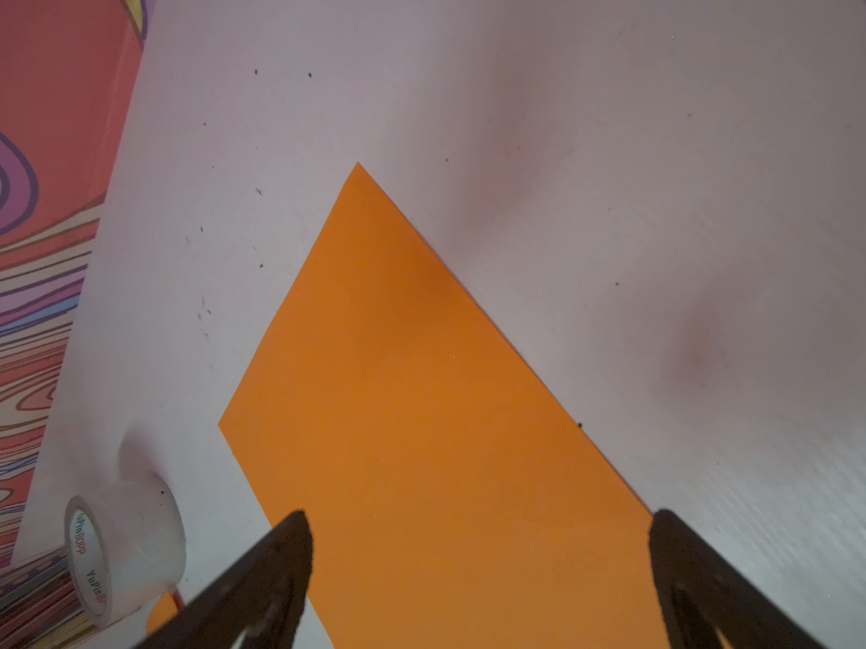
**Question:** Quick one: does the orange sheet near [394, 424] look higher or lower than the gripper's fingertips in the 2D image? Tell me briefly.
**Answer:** The orange sheet near [394, 424] is higher in the 2D image.

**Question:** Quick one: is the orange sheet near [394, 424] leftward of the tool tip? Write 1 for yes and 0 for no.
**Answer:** 1

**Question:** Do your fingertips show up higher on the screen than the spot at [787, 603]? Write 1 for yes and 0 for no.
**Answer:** 1.

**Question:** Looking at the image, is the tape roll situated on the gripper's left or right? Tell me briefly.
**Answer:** Left.

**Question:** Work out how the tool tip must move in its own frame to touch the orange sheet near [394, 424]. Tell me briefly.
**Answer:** It's 2.0 inches left, 1.6 inches down and 3.3 inches forward.

